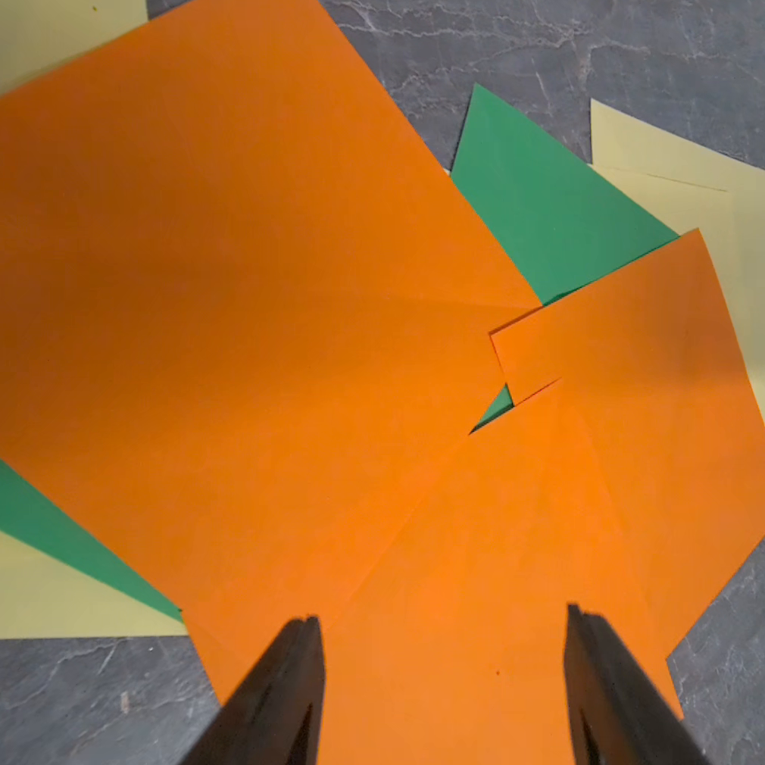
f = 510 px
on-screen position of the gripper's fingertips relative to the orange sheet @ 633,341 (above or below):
Below.
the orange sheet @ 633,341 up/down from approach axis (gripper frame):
Down by 32 mm.
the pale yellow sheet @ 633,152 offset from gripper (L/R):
Right by 121 mm.
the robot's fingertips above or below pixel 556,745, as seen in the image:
Above.
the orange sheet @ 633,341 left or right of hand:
Right.
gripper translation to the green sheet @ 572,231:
Right by 75 mm, then up by 24 mm, then forward by 215 mm.
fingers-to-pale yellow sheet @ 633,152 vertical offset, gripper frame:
Up by 56 mm.
